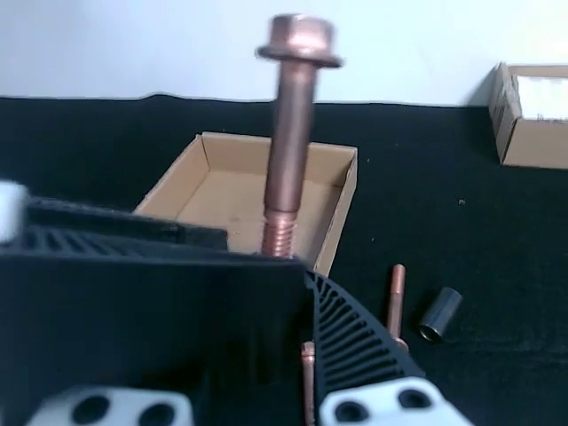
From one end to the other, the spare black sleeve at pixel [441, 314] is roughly 3.9 centimetres.
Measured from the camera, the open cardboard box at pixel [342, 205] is 33.4 centimetres away.
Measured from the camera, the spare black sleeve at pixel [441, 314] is 26.3 centimetres away.
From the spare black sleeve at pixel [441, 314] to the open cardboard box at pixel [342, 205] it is 11.4 centimetres.
